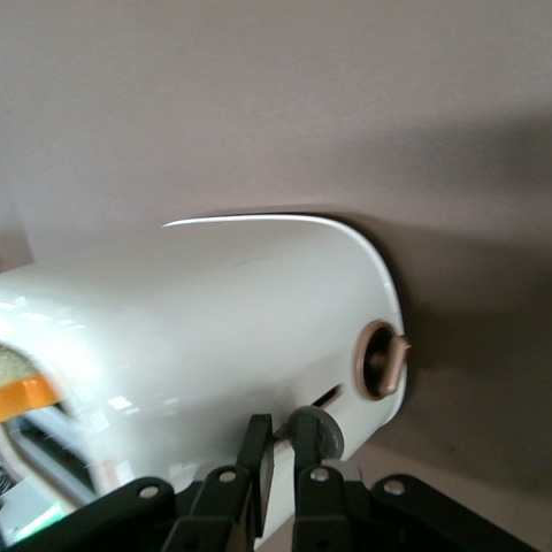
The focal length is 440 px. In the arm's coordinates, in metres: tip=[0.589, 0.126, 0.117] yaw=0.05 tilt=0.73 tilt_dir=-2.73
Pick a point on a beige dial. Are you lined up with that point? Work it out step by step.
Beige dial: at (384, 363)
Where the gripper would land if lowered straight down: (400, 340)
Offset right in the image: about -0.005 m
Offset up in the image: about -0.011 m
Image right, in the arm's axes = (cos(yaw), sin(yaw)) = (cos(0.05), sin(0.05)) = (0.999, 0.050)
Image up, in the arm's axes = (-sin(yaw), cos(yaw)) = (-0.050, 0.999)
Move = offset right * image right + offset up * image up = -0.005 * (0.999, 0.050) + (-0.011) * (-0.050, 0.999) = (-0.004, -0.011) m
Target = tip + move = (0.589, 0.126) + (-0.004, -0.011) = (0.585, 0.115) m
Length of the move = sqrt((-0.004)^2 + (-0.011)^2) = 0.012 m
Lined up (within 0.02 m)? 0.012 < 0.02, so yes
